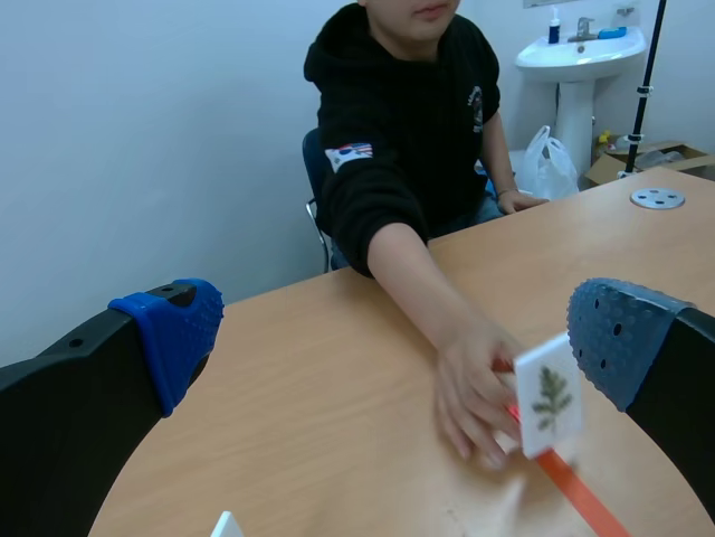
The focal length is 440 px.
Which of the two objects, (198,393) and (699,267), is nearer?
(198,393)

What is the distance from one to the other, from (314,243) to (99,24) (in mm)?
652

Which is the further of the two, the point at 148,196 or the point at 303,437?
the point at 148,196

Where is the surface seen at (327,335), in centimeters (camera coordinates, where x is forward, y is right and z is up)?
(54.4, -4.1, -7.2)

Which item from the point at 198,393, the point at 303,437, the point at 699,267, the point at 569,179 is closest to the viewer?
the point at 303,437

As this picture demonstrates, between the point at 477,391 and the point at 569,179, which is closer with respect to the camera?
the point at 477,391

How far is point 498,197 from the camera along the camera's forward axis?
1.093 m

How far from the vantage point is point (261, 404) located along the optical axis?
0.465m

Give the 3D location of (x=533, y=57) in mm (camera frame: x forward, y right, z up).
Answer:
(2103, 832, 1061)

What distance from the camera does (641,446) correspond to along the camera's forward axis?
0.362m

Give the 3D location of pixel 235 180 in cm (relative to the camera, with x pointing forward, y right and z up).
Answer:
(99.5, -28.6, 21.9)

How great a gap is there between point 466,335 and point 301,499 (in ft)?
0.670

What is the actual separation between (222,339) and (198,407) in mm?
113

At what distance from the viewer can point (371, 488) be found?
1.205 feet

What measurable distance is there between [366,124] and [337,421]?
461 mm

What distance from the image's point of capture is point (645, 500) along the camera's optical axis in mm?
326

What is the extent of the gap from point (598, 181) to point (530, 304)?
1.908 meters

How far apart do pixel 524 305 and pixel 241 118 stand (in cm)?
72.8

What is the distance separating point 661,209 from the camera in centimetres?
67.7

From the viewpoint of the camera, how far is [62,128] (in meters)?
0.752

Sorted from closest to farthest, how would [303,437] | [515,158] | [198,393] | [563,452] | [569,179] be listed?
[563,452], [303,437], [198,393], [569,179], [515,158]

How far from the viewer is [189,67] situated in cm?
85.0

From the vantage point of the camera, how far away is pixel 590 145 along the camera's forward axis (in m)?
2.313
